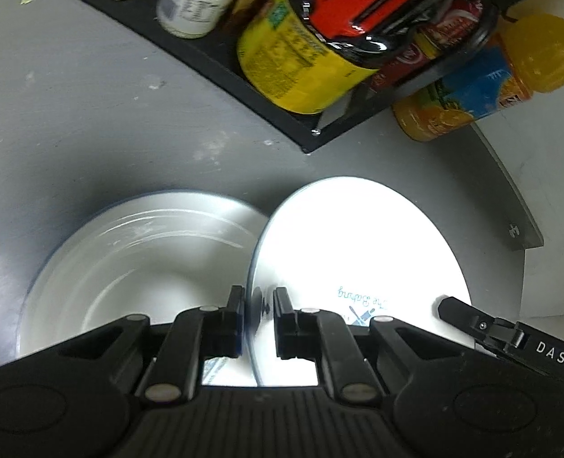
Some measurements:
<question>Which sits in front relative to the camera, the black rack @ [220, 64] or the table @ [40, 118]? Tell me briefly.</question>
<answer>The table.</answer>
<question>Could you tell me how far apart the table @ [40, 118] and the white bowl @ [139, 271] really are? Tell me briefly.</question>
<answer>It's about 5.1 inches.</answer>
<question>Which of the point at [435, 347] and the yellow-labelled bottle @ [301, 64] is the camera farther from? Tell me briefly.</question>
<answer>Probably the yellow-labelled bottle @ [301, 64].</answer>
<question>depth of the white bowl @ [139, 271]
Tell me briefly.</question>
<answer>It's 7.3 inches away.</answer>
<question>Check: the white plate @ [355, 248] nearer than 18 inches to camera?</question>
<answer>Yes.</answer>
<question>Give the range difference of the point at [425, 139] relative to the point at [295, 324]. Tell me briefly.</question>
<answer>Depth difference is 10.6 inches.</answer>
